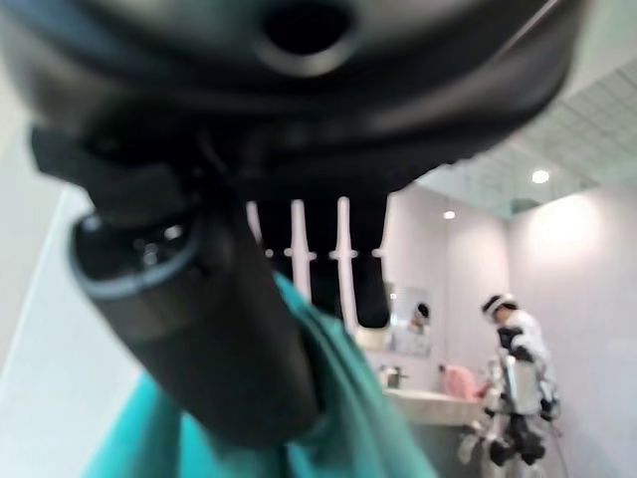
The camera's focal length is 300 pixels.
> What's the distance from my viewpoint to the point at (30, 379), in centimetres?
~19.7 centimetres.
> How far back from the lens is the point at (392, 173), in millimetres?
~66 millimetres.
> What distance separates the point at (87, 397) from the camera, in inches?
~8.1 inches.
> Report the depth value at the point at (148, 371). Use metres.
~0.062 metres.
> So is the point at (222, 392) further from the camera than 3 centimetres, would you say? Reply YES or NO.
YES.
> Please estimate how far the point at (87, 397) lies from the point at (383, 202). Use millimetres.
~239 millimetres.
